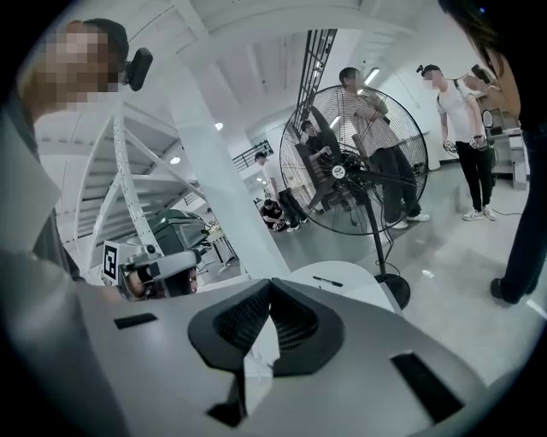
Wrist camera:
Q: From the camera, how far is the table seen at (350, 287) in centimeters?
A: 38.5 centimeters.
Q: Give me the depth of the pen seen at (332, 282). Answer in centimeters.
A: 45.1 centimeters.
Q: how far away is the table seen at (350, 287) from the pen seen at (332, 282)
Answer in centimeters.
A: 8.1 centimeters.
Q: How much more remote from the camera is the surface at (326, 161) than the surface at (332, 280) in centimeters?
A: 13.8 centimeters.
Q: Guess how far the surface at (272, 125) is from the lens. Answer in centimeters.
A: 520.5 centimeters.
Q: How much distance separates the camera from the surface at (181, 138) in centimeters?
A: 68.6 centimeters.
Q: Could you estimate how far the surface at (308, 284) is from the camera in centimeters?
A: 51.1 centimeters.
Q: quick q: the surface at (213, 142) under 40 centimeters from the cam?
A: Nope.
